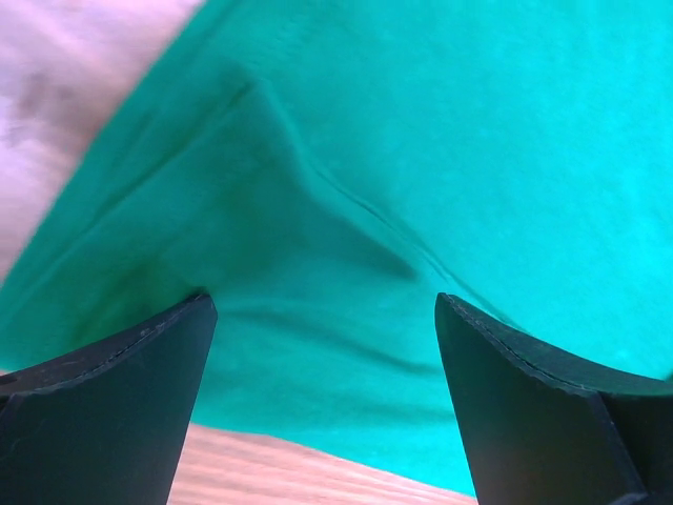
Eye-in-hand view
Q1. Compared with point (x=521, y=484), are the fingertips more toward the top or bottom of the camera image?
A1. Top

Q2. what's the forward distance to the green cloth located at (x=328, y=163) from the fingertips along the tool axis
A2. Roughly 36 millimeters

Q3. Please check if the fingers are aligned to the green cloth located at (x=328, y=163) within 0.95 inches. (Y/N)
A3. N

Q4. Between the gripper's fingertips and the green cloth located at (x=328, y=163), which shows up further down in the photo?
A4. The gripper's fingertips

